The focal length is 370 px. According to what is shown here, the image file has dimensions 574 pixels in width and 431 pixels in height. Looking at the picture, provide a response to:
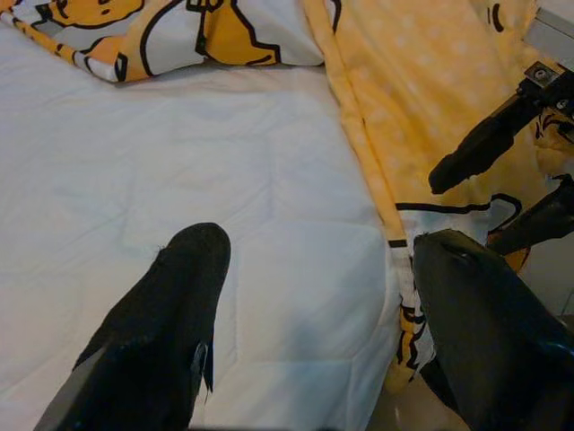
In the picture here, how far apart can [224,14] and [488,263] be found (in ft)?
1.171

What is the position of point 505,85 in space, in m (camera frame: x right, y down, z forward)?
(0.189, -0.116, 0.322)

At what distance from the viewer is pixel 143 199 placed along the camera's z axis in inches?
12.50

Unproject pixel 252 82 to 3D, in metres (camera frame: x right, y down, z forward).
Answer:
(-0.039, -0.138, 0.373)

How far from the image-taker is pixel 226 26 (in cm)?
35.5

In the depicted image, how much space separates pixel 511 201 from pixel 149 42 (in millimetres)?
393

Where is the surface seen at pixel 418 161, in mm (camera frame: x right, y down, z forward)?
(110, -49, 317)

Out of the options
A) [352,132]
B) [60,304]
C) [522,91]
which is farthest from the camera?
[352,132]

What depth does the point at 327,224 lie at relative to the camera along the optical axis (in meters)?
0.300

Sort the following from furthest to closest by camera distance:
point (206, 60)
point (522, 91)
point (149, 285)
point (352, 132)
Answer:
point (206, 60) → point (352, 132) → point (522, 91) → point (149, 285)

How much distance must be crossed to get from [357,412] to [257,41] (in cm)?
34.4

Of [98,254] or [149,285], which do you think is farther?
[98,254]

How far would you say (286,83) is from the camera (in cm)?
36.6

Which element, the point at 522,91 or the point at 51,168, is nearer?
the point at 522,91

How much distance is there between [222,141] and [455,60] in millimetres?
218

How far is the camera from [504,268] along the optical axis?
0.075 m

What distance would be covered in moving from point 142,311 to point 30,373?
258 mm

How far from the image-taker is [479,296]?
0.237 ft

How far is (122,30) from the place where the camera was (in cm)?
42.6

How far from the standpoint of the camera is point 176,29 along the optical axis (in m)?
0.356

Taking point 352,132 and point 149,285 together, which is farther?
point 352,132

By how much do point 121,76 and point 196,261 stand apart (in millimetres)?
378

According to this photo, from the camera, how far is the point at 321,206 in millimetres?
306
